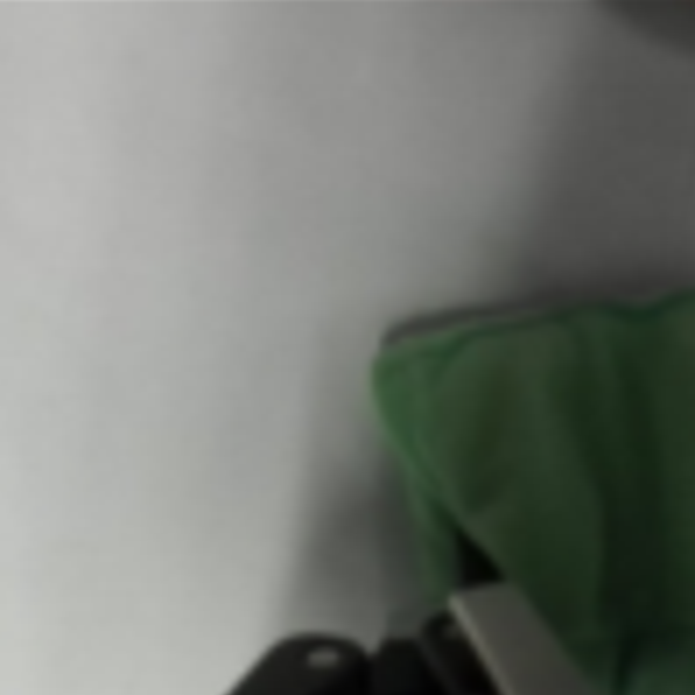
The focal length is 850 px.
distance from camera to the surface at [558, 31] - 15 centimetres
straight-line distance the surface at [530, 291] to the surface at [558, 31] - 5 centimetres
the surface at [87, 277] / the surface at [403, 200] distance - 6 centimetres
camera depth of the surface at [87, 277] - 17 centimetres
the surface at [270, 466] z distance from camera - 18 centimetres
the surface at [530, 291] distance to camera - 16 centimetres
